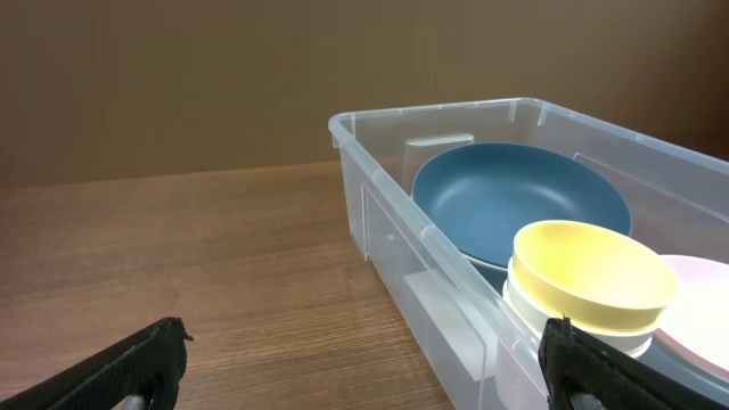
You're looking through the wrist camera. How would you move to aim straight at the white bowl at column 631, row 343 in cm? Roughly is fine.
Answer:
13 to the right; 6 down
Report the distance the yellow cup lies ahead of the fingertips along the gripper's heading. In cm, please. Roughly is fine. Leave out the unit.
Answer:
11
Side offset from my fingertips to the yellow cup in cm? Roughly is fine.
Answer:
13 to the right
